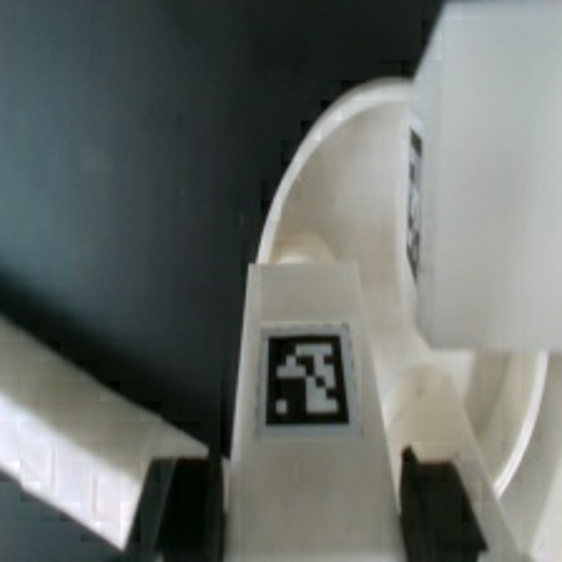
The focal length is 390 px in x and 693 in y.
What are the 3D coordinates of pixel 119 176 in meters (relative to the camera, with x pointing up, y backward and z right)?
(0.026, -0.182, -0.076)

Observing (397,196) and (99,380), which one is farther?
(99,380)

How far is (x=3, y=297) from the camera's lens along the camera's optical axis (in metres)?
0.202

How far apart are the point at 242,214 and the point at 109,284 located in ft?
0.229

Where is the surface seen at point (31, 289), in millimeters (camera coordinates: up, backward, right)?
(-4, -199, -127)

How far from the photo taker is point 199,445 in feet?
0.644

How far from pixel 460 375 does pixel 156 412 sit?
14.2 cm

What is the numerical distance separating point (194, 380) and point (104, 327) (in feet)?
0.155

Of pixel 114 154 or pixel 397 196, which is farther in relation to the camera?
pixel 114 154

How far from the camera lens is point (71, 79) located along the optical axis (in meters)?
0.178

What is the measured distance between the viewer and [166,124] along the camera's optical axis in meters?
0.174

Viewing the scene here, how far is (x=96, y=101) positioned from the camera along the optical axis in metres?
0.178

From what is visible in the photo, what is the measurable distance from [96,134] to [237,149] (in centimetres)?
6.6

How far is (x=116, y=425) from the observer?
7.34 inches

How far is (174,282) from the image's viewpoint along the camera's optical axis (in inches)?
7.33

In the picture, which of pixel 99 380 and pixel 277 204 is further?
pixel 99 380

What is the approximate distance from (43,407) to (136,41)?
3.98 inches

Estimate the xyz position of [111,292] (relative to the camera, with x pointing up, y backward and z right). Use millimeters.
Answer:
(-4, -192, -84)

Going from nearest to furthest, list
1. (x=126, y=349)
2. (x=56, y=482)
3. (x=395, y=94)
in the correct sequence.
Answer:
(x=395, y=94), (x=56, y=482), (x=126, y=349)

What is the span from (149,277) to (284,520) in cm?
13.7

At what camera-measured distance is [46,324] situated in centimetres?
20.1

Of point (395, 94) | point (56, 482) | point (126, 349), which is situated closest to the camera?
point (395, 94)

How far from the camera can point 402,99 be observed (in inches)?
6.02
